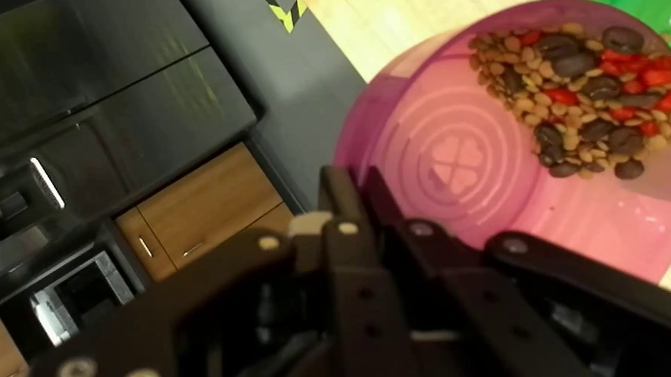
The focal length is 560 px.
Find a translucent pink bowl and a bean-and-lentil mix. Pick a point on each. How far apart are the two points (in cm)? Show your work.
Translucent pink bowl: pixel (429, 131), depth ≈ 19.8 cm
Bean-and-lentil mix: pixel (604, 101), depth ≈ 18.9 cm
Offset in the image plane ≈ 5.7 cm
Depth offset = 19.8 - 18.9 = 0.9 cm
Straight-line distance = sqrt(offset in the image plane^2 + depth offset^2) = sqrt(5.7^2 + 0.9^2) = 5.8 cm
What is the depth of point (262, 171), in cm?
272.3
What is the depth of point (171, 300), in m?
0.099
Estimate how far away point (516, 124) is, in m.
0.202
